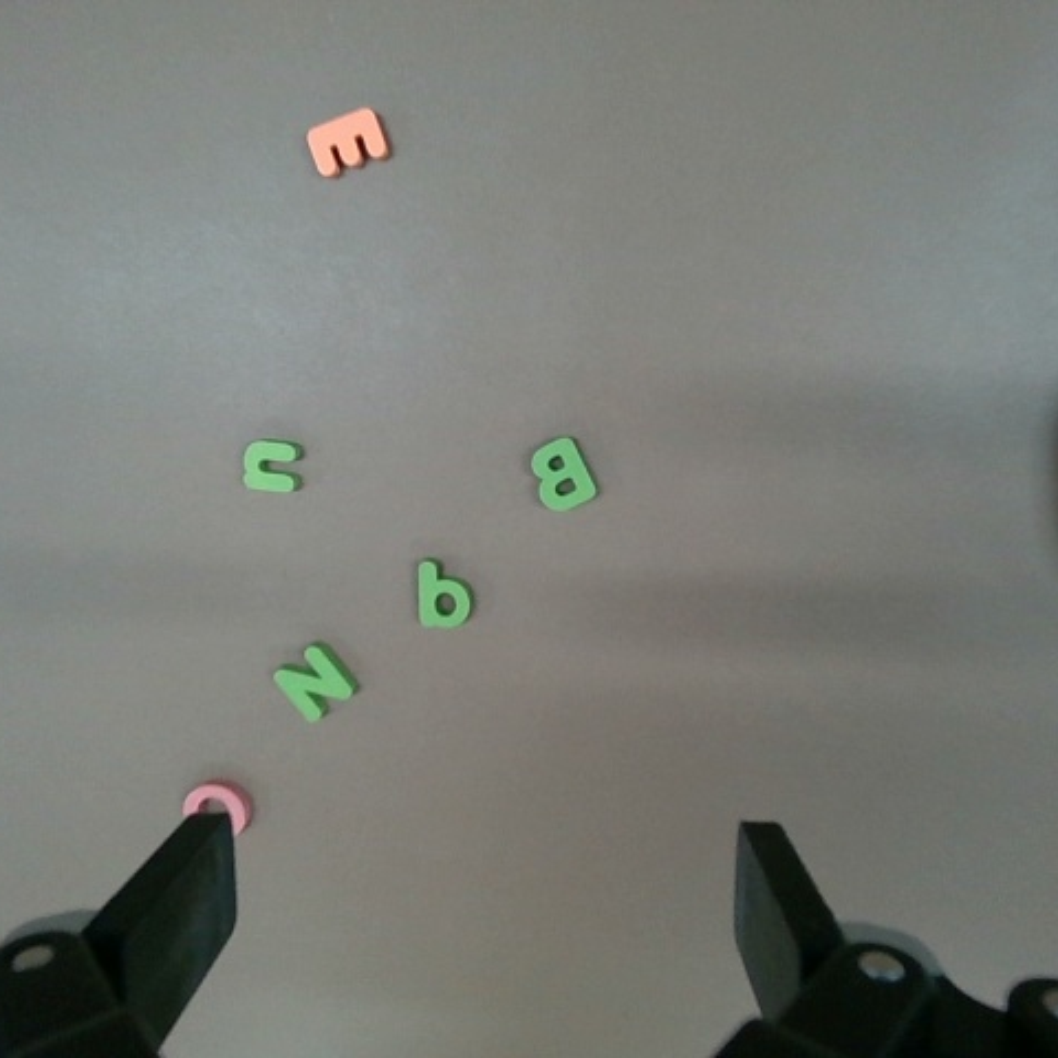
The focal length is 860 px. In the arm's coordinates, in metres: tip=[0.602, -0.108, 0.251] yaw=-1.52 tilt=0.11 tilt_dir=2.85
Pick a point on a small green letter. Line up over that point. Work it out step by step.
Small green letter: pixel (560, 468)
Spot straight below the gripper: (537, 569)
Offset right in the picture ~ 0.012 m
Offset up in the picture ~ 0.048 m
Picture right, in the arm's axes = (cos(yaw), sin(yaw)) = (cos(-1.52), sin(-1.52)) = (0.051, -0.999)
Picture up, in the arm's axes = (-sin(yaw), cos(yaw)) = (0.999, 0.051)
Move = offset right * picture right + offset up * picture up = 0.012 * (0.051, -0.999) + 0.048 * (0.999, 0.051) = (0.049, -0.010) m
Goal = tip + move = (0.602, -0.108) + (0.049, -0.010) = (0.651, -0.118) m
Length of the move = sqrt(0.049**2 + (-0.010)**2) = 0.050 m
Lined up to begin with (within 0.02 m)? 0.050 >= 0.02, so no
